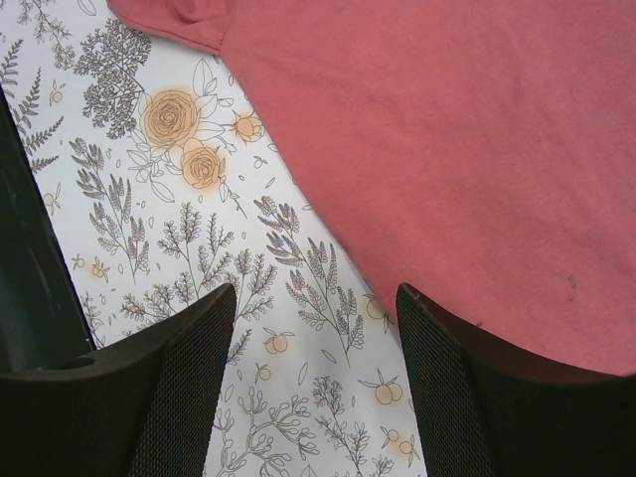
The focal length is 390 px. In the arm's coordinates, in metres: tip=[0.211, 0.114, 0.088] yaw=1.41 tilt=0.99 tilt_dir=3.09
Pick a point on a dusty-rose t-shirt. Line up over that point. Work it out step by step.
Dusty-rose t-shirt: at (455, 134)
Going straight down, the gripper lands at: (339, 290)
Gap right in the picture ≈ 0.067 m
Gap up in the picture ≈ 0.088 m
Picture right, in the arm's axes = (cos(yaw), sin(yaw)) = (cos(1.41), sin(1.41)) = (0.160, 0.987)
Picture up, in the arm's axes = (-sin(yaw), cos(yaw)) = (-0.987, 0.160)
Move = gap right * picture right + gap up * picture up = 0.067 * (0.160, 0.987) + 0.088 * (-0.987, 0.160) = (-0.076, 0.080) m
Target = tip + move = (0.211, 0.114) + (-0.076, 0.080) = (0.135, 0.194) m
Distance to move = sqrt((-0.076)^2 + 0.080^2) = 0.110 m
Lined up before the move (within 0.02 m)? 0.110 >= 0.02, so no
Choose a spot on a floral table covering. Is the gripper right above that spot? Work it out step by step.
Floral table covering: at (173, 199)
Going straight down, the gripper lands at: (339, 290)
Gap right in the picture ≈ -0.108 m
Gap up in the picture ≈ 0.058 m
Picture right, in the arm's axes = (cos(yaw), sin(yaw)) = (cos(1.41), sin(1.41)) = (0.160, 0.987)
Picture up, in the arm's axes = (-sin(yaw), cos(yaw)) = (-0.987, 0.160)
Move = gap right * picture right + gap up * picture up = -0.108 * (0.160, 0.987) + 0.058 * (-0.987, 0.160) = (-0.075, -0.097) m
Target = tip + move = (0.211, 0.114) + (-0.075, -0.097) = (0.136, 0.017) m
Distance to move = sqrt((-0.075)^2 + (-0.097)^2) = 0.123 m
Lined up (within 0.02 m)? 0.123 >= 0.02, so no
